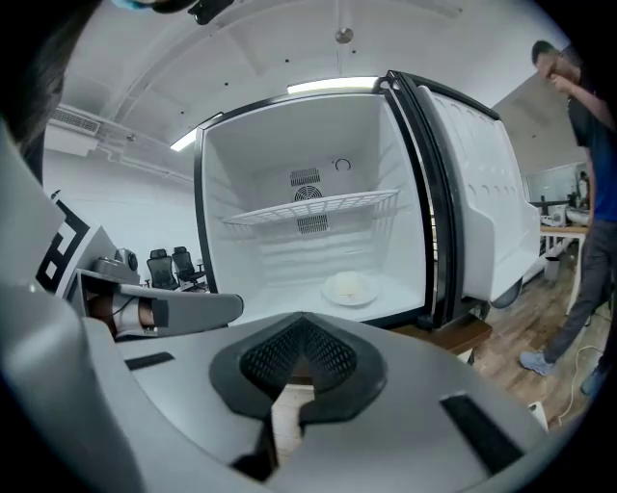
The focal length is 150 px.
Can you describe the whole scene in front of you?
You are facing an open, mostly empty fridge with a white interior, a wire shelf and a round white plate-like item at the bottom. A person stands to the right on a wood-look floor, and dark office chairs are in the background on the left. Your gripper's dark, textured fingers are at the bottom of the view.
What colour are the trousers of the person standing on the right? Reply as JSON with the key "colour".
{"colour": "grey"}
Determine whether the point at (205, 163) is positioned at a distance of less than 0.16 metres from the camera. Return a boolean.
False
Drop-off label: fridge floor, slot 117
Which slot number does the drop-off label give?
The label gives slot 117.
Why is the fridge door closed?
It isn't; the fridge door is open.
